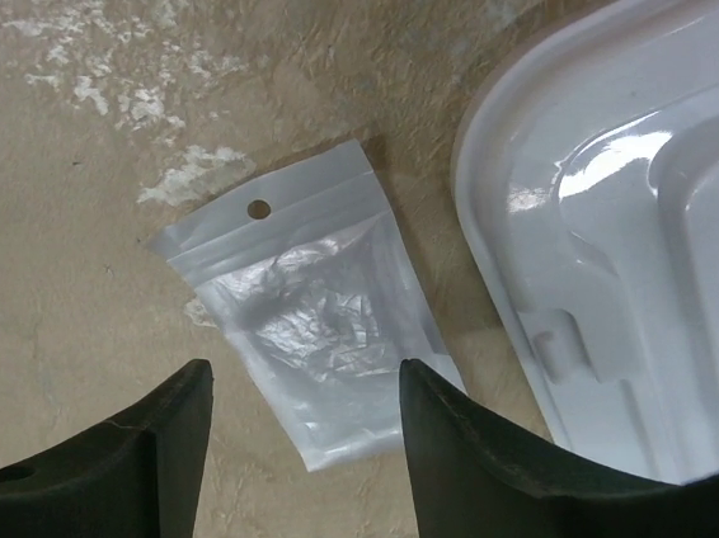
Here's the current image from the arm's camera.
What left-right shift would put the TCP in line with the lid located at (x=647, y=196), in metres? right 0.073 m
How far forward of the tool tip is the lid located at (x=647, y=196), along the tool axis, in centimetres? ~1.0 cm
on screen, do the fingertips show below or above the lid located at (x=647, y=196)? below
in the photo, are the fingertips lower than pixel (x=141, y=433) no
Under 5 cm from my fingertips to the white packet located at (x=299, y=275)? yes
